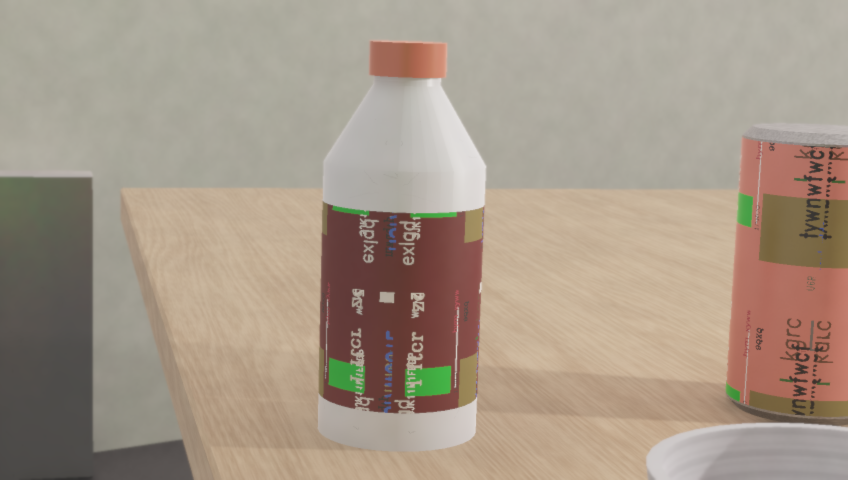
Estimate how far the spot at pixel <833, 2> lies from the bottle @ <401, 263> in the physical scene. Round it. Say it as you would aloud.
three hundred ninety-seven centimetres
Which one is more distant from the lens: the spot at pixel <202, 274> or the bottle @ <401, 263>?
the spot at pixel <202, 274>
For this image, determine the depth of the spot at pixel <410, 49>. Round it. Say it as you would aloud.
fifty-six centimetres
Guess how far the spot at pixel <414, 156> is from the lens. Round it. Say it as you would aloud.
fifty-five centimetres
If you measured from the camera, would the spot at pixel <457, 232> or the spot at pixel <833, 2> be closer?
the spot at pixel <457, 232>
